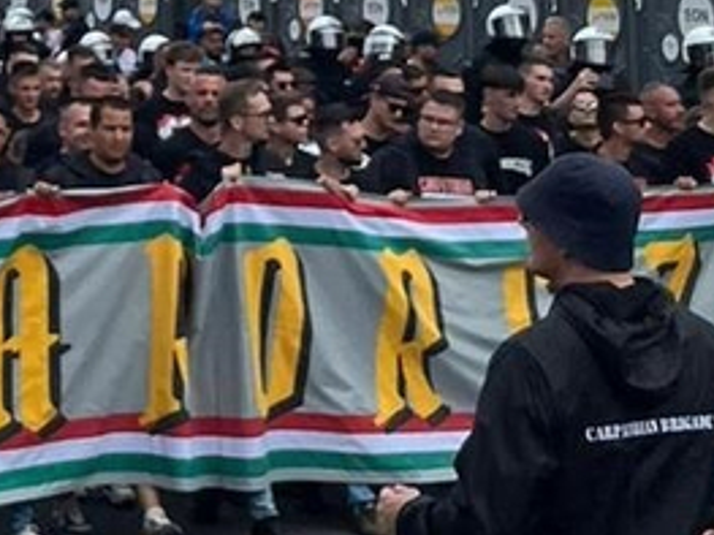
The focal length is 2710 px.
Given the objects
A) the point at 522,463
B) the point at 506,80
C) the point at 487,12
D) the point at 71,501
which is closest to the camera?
the point at 522,463

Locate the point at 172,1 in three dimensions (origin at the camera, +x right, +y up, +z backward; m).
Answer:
(-2.09, 3.02, -30.80)

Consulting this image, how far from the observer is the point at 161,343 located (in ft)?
34.6

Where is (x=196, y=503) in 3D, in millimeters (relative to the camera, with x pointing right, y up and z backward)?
(-650, -960, -11014)

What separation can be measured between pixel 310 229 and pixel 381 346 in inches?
21.8

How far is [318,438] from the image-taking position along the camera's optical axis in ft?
35.2

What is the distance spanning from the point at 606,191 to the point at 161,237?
5.86 m

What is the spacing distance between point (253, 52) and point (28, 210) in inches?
303

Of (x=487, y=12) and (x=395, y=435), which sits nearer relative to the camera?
(x=395, y=435)

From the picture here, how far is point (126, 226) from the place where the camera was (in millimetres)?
10519

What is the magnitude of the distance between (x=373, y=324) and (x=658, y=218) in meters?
1.50

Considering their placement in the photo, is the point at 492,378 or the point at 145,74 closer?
the point at 492,378

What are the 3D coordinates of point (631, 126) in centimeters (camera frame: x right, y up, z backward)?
(124, 64, -1248)

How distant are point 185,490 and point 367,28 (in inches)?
462

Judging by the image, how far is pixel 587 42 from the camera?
18.7 metres

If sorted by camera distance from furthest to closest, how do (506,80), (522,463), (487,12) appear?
(487,12) > (506,80) > (522,463)

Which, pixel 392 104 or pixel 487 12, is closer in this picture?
pixel 392 104

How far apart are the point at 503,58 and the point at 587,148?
302 centimetres

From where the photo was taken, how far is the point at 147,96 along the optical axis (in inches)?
635

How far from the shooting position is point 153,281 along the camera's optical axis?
415 inches

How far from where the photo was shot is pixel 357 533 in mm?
10782

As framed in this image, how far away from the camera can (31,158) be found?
1339 centimetres

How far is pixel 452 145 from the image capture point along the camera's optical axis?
11586 mm
